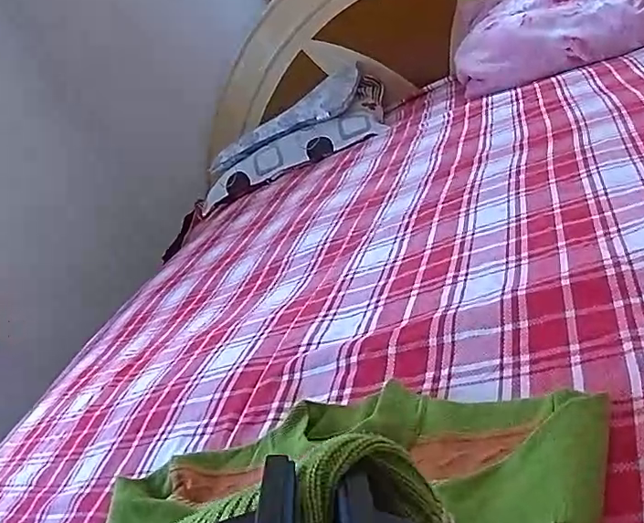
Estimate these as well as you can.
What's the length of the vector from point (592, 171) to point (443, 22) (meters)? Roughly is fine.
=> 1.12m.
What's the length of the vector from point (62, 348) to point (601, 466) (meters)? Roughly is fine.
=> 1.93m.
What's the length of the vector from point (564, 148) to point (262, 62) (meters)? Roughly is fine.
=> 1.32m.
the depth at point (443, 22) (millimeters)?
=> 1553mm.
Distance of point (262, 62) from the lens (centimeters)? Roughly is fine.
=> 181cm.
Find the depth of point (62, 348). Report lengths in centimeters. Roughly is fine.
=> 184cm.
